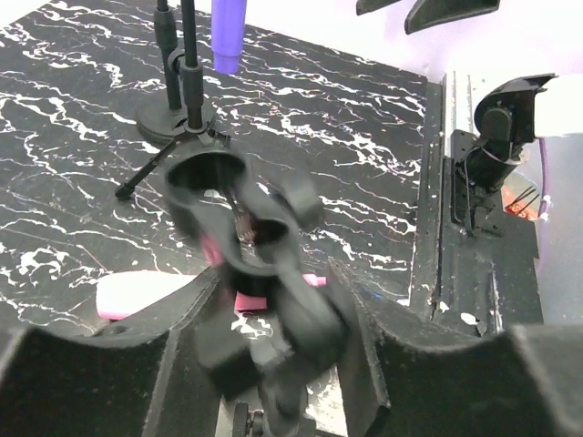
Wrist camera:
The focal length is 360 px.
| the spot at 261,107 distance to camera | 21.5 inches |
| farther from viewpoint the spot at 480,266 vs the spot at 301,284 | the spot at 480,266 |
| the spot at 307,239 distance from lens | 16.4 inches |
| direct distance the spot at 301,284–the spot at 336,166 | 16.6 inches |
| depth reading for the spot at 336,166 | 19.5 inches |
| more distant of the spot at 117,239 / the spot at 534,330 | the spot at 117,239 |
